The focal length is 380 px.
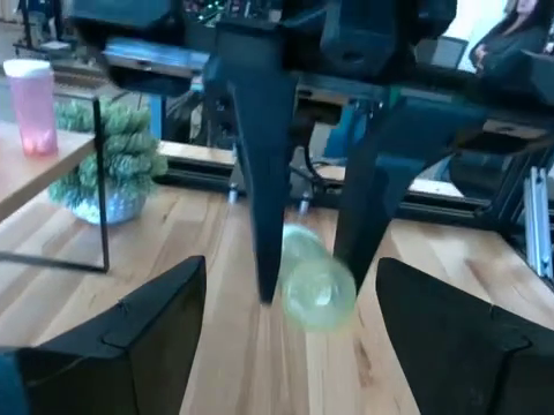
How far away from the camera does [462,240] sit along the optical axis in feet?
1.816

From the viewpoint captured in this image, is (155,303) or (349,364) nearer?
(155,303)

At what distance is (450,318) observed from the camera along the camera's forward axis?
0.074m

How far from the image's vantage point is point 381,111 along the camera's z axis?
5.31 inches

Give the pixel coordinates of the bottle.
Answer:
(314, 289)

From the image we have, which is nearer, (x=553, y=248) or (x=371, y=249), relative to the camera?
(x=371, y=249)

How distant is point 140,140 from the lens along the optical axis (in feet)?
1.358

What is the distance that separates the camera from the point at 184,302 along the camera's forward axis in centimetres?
8.2

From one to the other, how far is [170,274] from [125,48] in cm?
8.2

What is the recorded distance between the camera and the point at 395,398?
30.3cm

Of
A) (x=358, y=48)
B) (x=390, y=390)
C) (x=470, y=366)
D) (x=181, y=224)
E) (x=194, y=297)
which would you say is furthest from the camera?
(x=181, y=224)

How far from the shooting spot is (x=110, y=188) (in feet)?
1.325

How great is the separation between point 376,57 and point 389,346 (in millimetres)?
299

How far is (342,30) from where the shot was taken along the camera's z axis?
0.378ft

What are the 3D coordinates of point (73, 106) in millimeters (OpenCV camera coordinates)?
(-211, -105, 379)

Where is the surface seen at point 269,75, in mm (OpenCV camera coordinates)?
(-3, -43, 122)

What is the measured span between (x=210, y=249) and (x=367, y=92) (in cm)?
34.1

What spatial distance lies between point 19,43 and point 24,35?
0.622ft
